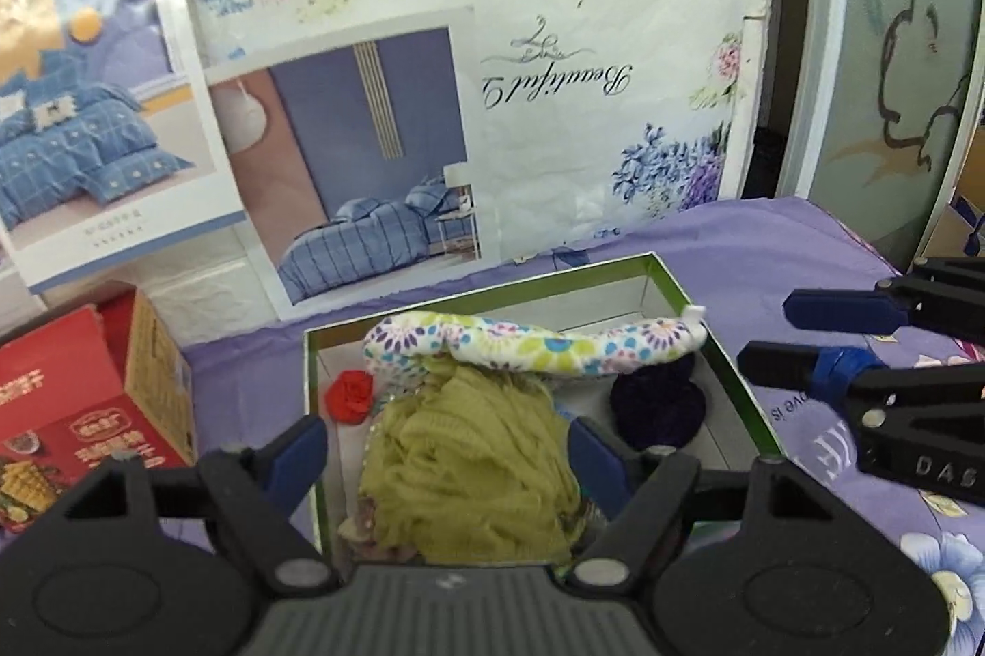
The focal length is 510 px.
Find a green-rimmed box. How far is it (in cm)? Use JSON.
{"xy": [592, 298], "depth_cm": 39.7}
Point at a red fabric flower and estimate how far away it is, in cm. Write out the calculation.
Location: (349, 400)
Edge pixels: (342, 422), (355, 370)
Apparent span = sqrt((355 - 342)**2 + (422 - 370)**2) = 54 px
True span ~ 4.0 cm
Depth = focal length * true span / apparent span = 510 * 4.0 / 54 = 37.8 cm
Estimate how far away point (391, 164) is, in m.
0.360
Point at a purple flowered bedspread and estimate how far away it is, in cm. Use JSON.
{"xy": [736, 255], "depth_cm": 45.1}
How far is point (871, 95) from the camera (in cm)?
50.9
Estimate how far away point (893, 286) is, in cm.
15.2
